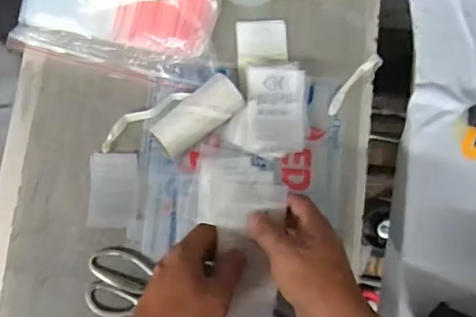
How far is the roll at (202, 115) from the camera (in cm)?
54.0
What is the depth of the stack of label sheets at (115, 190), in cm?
55.3
